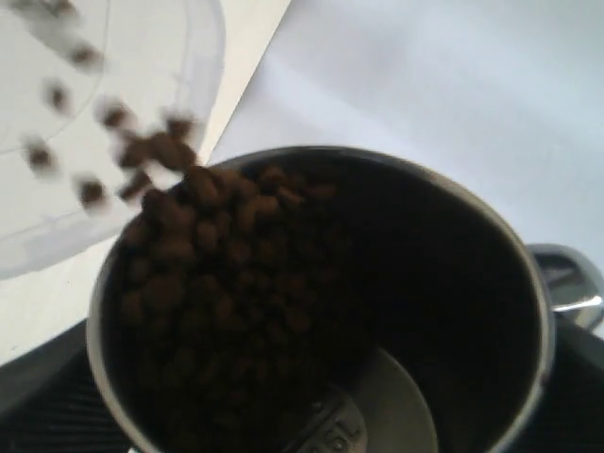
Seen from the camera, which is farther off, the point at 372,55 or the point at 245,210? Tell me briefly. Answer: The point at 372,55, it's more distant.
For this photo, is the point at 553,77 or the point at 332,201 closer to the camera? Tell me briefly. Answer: The point at 332,201 is closer.
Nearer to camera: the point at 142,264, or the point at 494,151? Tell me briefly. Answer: Closer: the point at 142,264
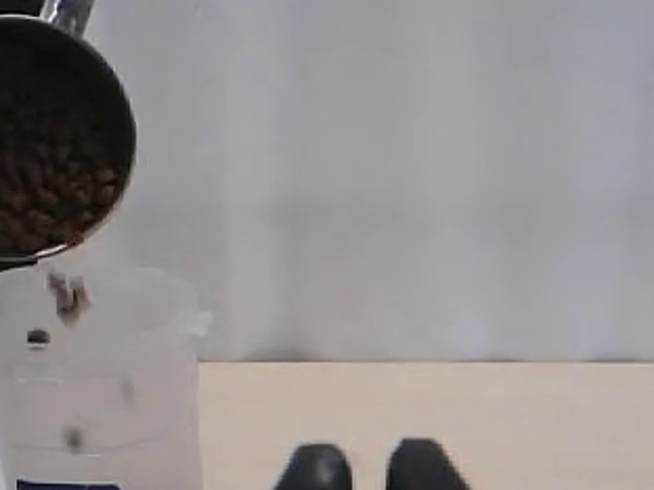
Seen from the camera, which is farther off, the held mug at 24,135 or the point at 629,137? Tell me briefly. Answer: The point at 629,137, it's more distant.
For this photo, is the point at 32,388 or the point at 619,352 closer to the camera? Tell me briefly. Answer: The point at 32,388 is closer.
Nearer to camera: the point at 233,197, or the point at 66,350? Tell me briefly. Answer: Closer: the point at 66,350
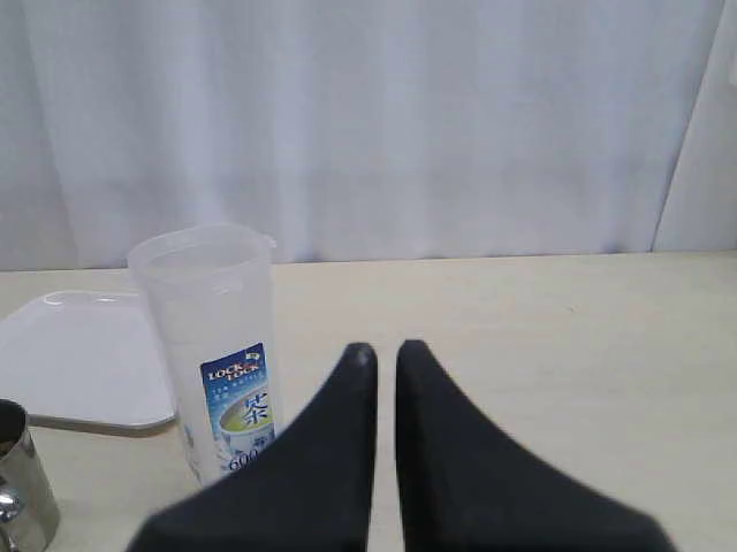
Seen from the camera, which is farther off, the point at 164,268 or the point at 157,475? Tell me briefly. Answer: The point at 157,475, it's more distant.
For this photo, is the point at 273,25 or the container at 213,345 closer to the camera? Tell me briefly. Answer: The container at 213,345 is closer.
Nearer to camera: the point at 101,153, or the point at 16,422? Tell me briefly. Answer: Closer: the point at 16,422
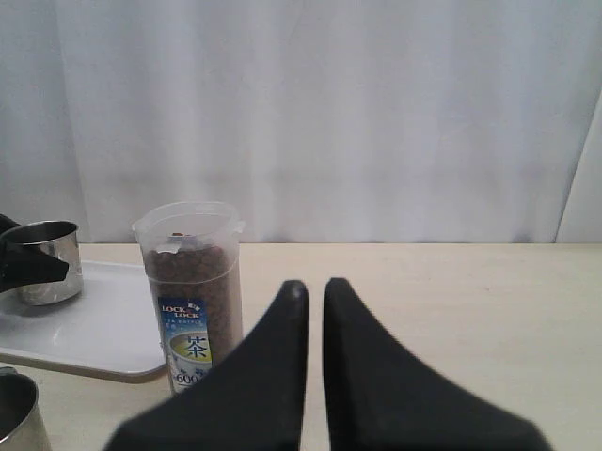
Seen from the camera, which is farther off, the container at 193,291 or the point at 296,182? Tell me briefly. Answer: The point at 296,182, it's more distant.
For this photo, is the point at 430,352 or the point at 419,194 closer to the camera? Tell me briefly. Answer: The point at 430,352 is closer.
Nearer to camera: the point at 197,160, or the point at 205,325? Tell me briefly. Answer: Closer: the point at 205,325
